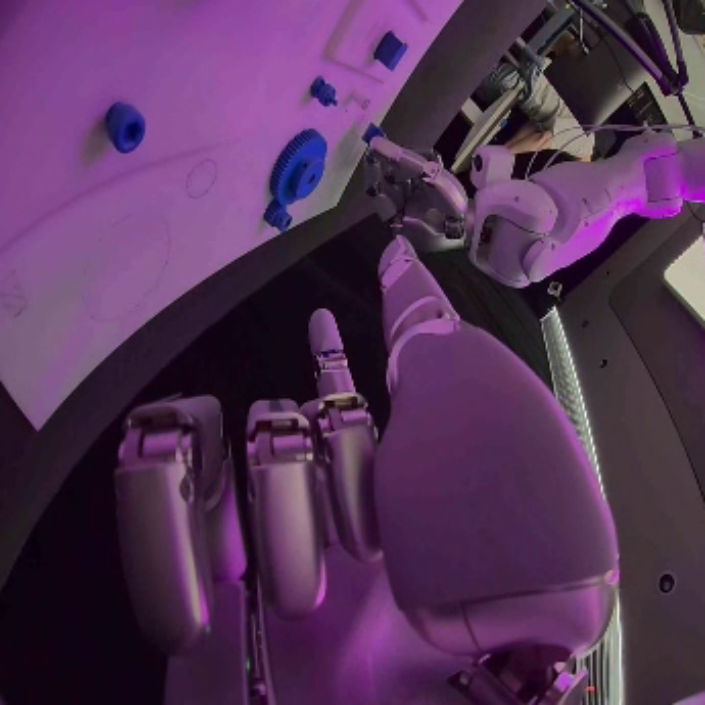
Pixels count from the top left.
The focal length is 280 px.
The spot at pixel (186, 144) closer than 19 cm to the lens? True or false?
Answer:
true
The spot at pixel (191, 115) closer than 5 cm to the lens? True or false?
Answer:
false
The spot at pixel (583, 413) closer than 100 cm to the lens? True or false?
Answer:
false
The spot at pixel (614, 405) closer than 260 cm to the lens? True or false?
Answer:
true
The spot at pixel (395, 131) closer than 20 cm to the lens? True or false?
Answer:
false
The spot at pixel (268, 201) closer than 39 cm to the lens? True or false?
Answer:
true
How far away from the viewer does the spot at pixel (560, 321) sit?
Answer:
~190.8 cm
